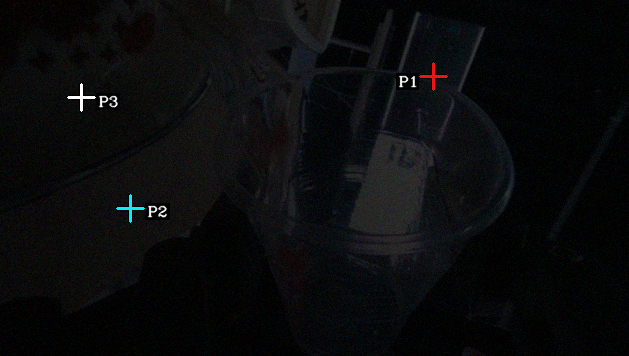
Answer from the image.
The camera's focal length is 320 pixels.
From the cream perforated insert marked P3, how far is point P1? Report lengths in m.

Approx. 1.849 metres

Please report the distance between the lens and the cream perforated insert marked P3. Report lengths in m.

Approx. 0.112 metres

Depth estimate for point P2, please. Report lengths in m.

Approx. 0.323 metres

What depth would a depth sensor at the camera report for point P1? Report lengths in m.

Approx. 1.731 metres

